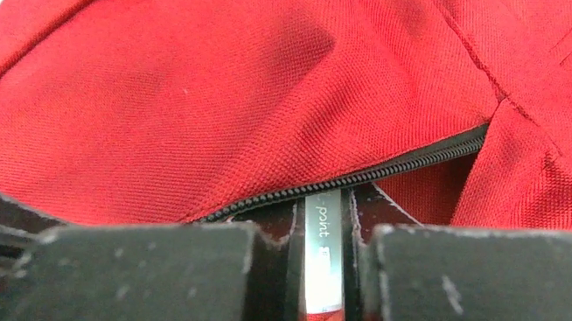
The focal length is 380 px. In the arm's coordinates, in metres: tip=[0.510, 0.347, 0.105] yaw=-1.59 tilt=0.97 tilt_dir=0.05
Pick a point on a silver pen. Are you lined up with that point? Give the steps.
Silver pen: pixel (323, 251)
Where the gripper would land if lowered vertically: (327, 154)
Gap right in the picture ≈ 0.003 m
Gap up in the picture ≈ -0.025 m
Picture right, in the arm's axes = (cos(yaw), sin(yaw)) = (cos(-1.59), sin(-1.59)) = (-0.019, -1.000)
Picture up, in the arm's axes = (-sin(yaw), cos(yaw)) = (1.000, -0.019)
Move = gap right × picture right + gap up × picture up = 0.003 × (-0.019, -1.000) + (-0.025) × (1.000, -0.019) = (-0.025, -0.003) m
Target = tip + move = (0.510, 0.347) + (-0.025, -0.003) = (0.485, 0.344) m
Distance to move = √((-0.025)² + (-0.003)²) = 0.025 m
Lined up (within 0.02 m)? 0.025 ≥ 0.02, so no
